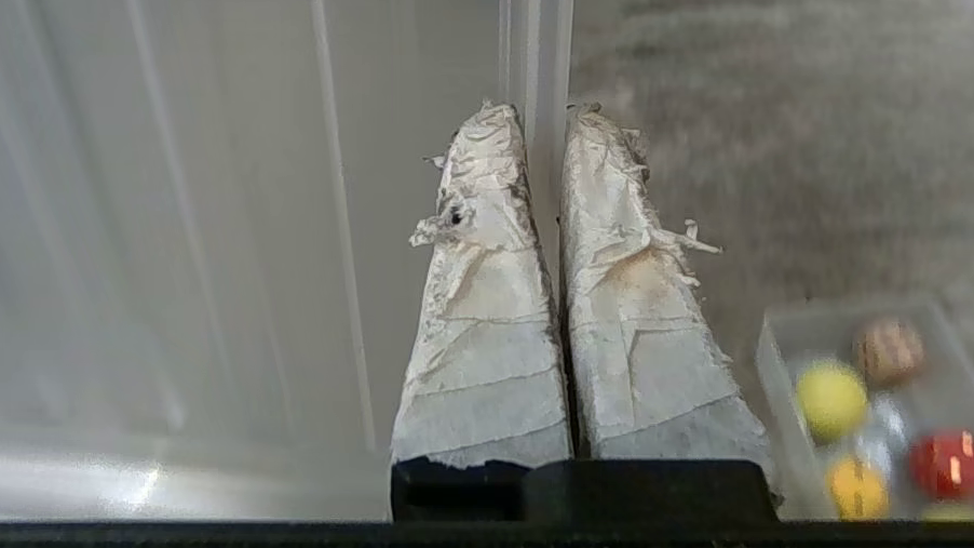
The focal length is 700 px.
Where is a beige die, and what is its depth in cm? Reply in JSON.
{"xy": [888, 349], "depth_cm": 68.4}
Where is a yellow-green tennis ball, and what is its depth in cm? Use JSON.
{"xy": [829, 400], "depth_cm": 65.2}
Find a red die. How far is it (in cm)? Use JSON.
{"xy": [950, 463], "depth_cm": 62.1}
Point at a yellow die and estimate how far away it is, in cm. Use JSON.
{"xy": [855, 485], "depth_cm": 60.8}
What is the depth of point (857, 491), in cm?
60.6
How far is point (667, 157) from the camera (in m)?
0.908
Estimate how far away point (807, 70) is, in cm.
99.5
